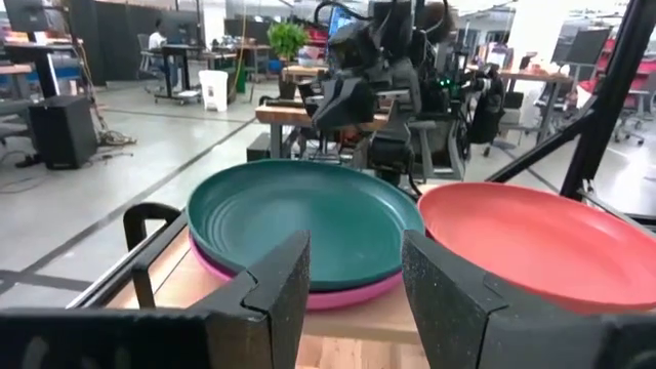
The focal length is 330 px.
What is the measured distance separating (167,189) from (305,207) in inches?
100.07

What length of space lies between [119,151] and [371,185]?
361.2 cm

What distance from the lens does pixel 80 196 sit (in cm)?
236.6

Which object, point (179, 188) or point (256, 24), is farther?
point (256, 24)

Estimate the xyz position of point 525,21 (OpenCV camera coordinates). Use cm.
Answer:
(254.9, -217.1, 429.0)

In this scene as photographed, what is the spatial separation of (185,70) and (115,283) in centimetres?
529.4

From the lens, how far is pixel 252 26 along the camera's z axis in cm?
529.8

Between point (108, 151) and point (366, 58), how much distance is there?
3581 millimetres

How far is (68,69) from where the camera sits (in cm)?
374.3

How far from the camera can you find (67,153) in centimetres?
277.2

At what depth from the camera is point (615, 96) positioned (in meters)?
0.556

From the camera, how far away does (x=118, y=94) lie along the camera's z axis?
17.290 ft

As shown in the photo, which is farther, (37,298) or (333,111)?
(37,298)

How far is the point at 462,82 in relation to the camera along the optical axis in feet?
5.353

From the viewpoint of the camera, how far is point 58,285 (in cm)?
153.7

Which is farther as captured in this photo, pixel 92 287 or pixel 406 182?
pixel 406 182

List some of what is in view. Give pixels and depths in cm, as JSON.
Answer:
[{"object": "coral plate", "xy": [533, 241], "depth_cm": 31.0}, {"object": "teal plate", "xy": [306, 221], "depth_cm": 30.8}, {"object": "magenta pink plate", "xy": [330, 300], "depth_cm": 21.6}]

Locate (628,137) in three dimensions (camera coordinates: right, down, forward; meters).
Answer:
(4.008, -0.662, 4.405)
